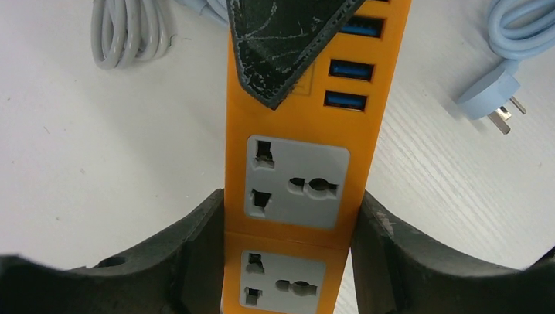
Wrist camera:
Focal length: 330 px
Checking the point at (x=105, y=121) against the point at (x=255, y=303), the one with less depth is the point at (x=255, y=303).
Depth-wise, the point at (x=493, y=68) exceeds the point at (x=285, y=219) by 10.8 cm.
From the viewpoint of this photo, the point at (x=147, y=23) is 23.7 cm away.
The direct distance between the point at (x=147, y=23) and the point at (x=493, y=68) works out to 24.9 cm.
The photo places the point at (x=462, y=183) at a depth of 23.7 cm.
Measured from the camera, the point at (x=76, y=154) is 26.9 cm away.
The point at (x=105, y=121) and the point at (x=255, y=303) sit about 19.6 cm from each other.
